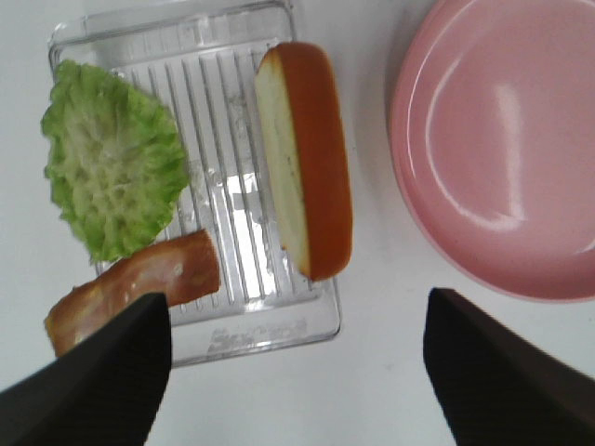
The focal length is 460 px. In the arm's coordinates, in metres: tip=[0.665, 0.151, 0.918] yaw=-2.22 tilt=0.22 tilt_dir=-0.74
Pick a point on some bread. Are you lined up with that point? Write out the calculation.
Bread: pixel (311, 158)
Spot straight below the gripper: (289, 255)
Gap right in the image ≈ 0.008 m
Gap up in the image ≈ 0.041 m
Image right, in the arm's axes = (cos(yaw), sin(yaw)) = (cos(-2.22), sin(-2.22)) = (-0.605, -0.797)
Image up, in the arm's axes = (-sin(yaw), cos(yaw)) = (0.797, -0.605)
Move = gap right * image right + gap up * image up = 0.008 * (-0.605, -0.797) + 0.041 * (0.797, -0.605) = (0.028, -0.031) m
New position = tip + move = (0.665, 0.151) + (0.028, -0.031) = (0.693, 0.120) m
Length of the move = sqrt(0.028^2 + (-0.031)^2) = 0.042 m
Lined up (within 0.02 m)? 0.042 >= 0.02, so no
